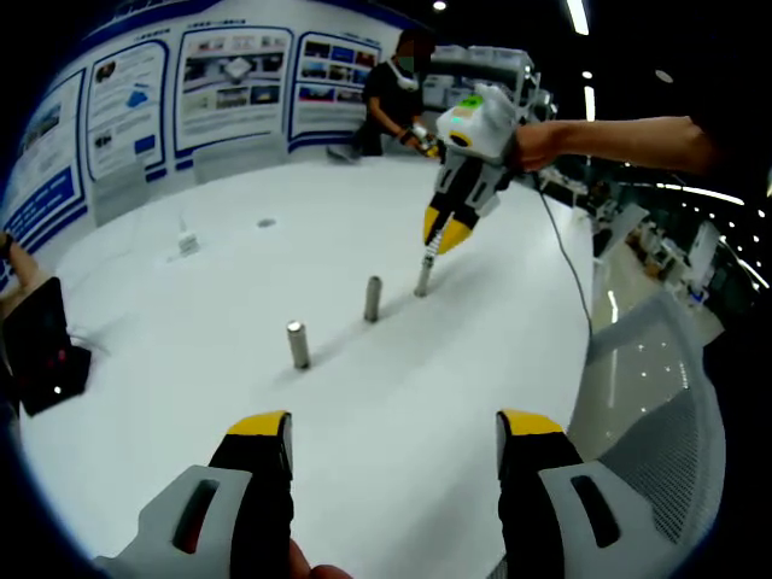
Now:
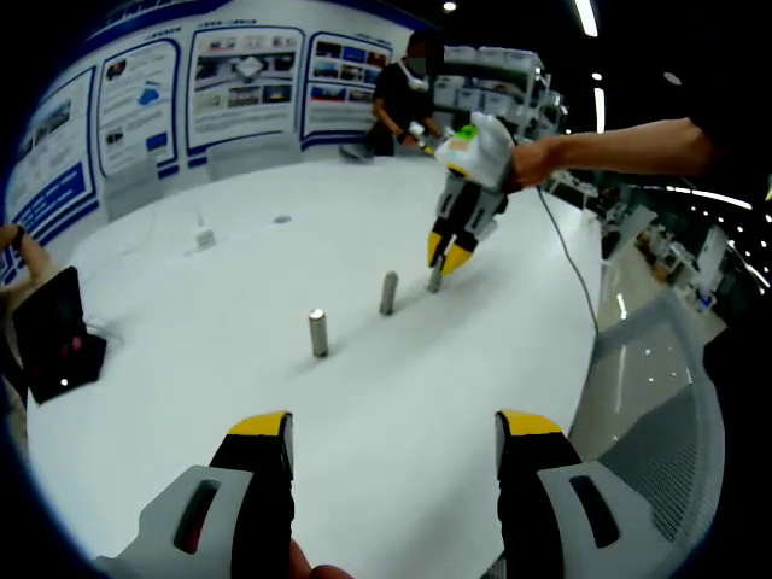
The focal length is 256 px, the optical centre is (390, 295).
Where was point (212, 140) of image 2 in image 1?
[200, 142]
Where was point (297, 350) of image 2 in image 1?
[278, 361]
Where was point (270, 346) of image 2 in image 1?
[252, 357]
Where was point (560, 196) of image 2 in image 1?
[550, 194]
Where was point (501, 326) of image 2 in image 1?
[493, 330]
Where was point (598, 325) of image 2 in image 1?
[592, 325]
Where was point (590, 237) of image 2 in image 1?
[582, 234]
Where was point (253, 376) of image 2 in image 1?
[236, 389]
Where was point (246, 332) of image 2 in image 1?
[228, 342]
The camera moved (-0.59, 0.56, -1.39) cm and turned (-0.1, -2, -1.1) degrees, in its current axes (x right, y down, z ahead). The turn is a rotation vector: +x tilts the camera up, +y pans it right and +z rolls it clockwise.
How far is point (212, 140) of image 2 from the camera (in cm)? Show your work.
Match in image 1: (200, 142)
Lens distortion: too large to triangulate
Depth ≈ 131.5 cm
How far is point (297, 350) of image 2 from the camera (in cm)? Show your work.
Match in image 1: (278, 361)
Lens distortion: too large to triangulate
Depth ≈ 24.9 cm
